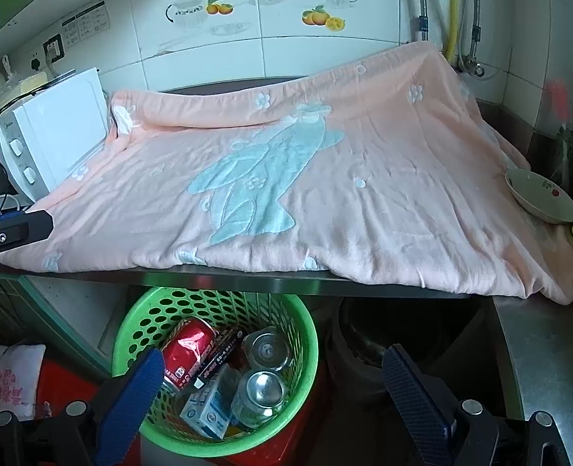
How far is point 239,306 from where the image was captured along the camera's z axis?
456mm

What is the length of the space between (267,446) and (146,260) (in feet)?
1.260

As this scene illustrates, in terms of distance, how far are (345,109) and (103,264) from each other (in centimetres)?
58.5

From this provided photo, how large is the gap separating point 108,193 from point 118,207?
0.251ft

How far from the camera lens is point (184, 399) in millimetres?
374

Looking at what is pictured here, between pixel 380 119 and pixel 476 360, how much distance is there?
0.534 m

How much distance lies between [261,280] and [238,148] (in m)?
0.357

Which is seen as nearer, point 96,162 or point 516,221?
point 516,221

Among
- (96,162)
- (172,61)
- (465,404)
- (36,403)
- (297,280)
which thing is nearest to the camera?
(465,404)

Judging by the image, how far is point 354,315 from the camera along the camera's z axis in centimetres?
70.5

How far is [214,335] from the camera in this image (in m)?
0.410

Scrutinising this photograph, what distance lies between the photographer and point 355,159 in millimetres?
529

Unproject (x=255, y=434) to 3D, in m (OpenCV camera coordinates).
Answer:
(-0.029, 0.202, 0.243)

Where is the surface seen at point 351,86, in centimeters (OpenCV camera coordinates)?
(14.6, -33.1, 59.0)

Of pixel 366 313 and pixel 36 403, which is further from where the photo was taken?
pixel 366 313

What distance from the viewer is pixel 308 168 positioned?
50.6 centimetres

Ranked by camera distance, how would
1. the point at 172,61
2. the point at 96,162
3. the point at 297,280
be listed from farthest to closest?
the point at 172,61, the point at 96,162, the point at 297,280

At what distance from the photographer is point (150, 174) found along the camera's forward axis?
53.7 centimetres

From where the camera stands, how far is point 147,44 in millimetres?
594

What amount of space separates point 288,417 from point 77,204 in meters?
0.539

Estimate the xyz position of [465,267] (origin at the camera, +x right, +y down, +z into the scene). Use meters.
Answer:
(0.217, 0.035, 0.305)

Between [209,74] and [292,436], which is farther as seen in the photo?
[209,74]

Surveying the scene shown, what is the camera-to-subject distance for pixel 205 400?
348 mm
